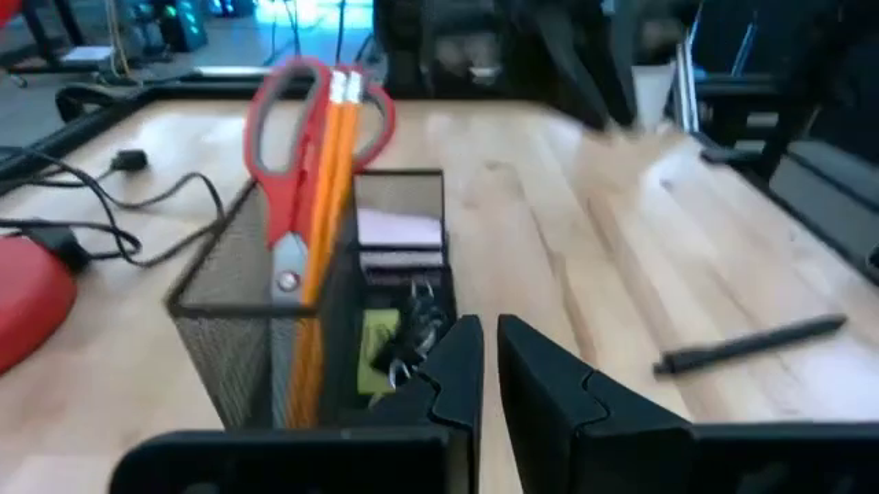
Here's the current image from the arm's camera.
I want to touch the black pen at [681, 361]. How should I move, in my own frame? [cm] Your fingertips get to the black pen if you move the hand 12.9 cm to the right, 9.3 cm down and 12.4 cm forward.
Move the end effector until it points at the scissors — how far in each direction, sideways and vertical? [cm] The gripper is lined up with the scissors once it moves 8.5 cm to the left and 1.3 cm up.
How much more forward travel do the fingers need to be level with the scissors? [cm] The along-axis distance from the fingertips to the scissors works out to 11.7 cm.
